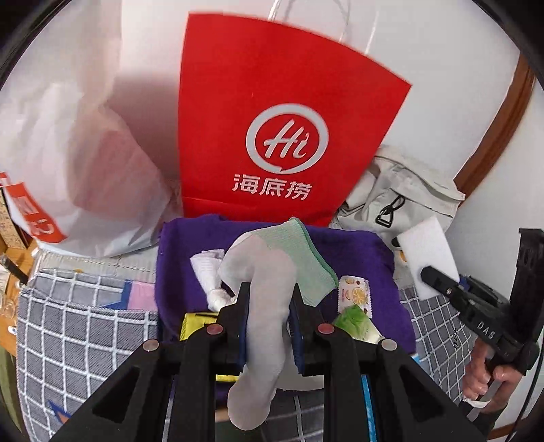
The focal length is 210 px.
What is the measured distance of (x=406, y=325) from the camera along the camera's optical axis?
0.250m

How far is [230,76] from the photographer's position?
0.139m

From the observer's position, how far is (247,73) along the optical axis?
0.454 feet

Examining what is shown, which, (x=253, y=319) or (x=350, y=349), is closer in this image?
(x=350, y=349)

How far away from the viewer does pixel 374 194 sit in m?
0.306

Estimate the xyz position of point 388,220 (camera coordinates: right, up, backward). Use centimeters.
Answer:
(20.7, 2.7, -31.8)

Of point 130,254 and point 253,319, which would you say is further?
point 130,254

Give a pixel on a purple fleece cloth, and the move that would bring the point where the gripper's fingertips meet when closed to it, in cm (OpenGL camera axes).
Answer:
(357,258), offset (14.8, -0.2, -19.4)

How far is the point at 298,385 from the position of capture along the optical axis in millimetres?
115

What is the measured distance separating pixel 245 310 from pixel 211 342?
2.4 cm

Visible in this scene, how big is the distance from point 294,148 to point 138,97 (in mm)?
238

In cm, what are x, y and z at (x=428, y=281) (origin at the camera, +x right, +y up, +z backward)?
(16.2, -4.6, -16.3)

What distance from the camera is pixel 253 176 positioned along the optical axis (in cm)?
23.5

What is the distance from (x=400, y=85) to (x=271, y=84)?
13.8cm

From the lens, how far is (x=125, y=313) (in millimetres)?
195

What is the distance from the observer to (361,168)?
0.777 feet

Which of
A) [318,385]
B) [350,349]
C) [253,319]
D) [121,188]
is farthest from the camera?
[121,188]

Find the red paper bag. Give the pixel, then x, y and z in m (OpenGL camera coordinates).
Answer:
[272, 135], at (0.004, 0.101, -0.193)

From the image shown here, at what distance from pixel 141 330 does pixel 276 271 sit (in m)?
0.197
